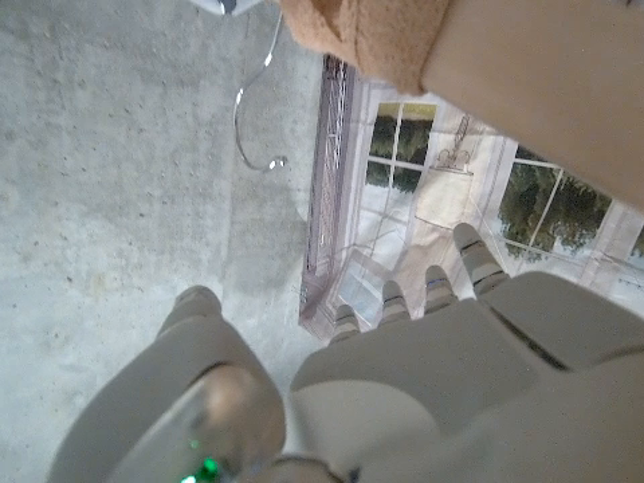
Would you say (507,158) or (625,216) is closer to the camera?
(625,216)

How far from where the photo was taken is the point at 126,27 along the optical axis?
0.632 meters

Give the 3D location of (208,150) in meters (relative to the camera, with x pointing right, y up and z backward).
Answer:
(-0.290, 0.216, -0.813)

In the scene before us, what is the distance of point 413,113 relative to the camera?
0.670 meters

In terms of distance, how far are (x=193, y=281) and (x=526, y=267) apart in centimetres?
84.3

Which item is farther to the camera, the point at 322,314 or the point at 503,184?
the point at 322,314

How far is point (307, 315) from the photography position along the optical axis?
39.99 inches

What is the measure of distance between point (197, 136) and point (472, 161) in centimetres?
64.9

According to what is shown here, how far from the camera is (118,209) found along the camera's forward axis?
2.386 ft

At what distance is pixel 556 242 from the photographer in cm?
43.9

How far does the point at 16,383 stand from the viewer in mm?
716

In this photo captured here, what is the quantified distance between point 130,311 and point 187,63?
1.915 ft

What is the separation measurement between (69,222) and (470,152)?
832mm

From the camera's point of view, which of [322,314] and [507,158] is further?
[322,314]

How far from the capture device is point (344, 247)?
0.891 metres

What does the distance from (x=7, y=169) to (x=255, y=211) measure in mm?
519

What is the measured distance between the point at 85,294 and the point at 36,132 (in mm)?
331

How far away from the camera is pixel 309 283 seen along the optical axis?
102.6 centimetres

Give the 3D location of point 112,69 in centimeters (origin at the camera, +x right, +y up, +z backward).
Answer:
(-41.1, 31.2, -63.8)

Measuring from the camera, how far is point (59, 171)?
2.098ft

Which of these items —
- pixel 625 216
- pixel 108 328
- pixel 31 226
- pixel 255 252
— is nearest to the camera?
pixel 625 216

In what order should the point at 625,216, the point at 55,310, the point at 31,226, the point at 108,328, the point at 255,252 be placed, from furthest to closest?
1. the point at 255,252
2. the point at 108,328
3. the point at 55,310
4. the point at 31,226
5. the point at 625,216

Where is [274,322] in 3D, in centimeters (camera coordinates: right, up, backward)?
(-18.4, -29.9, -120.7)
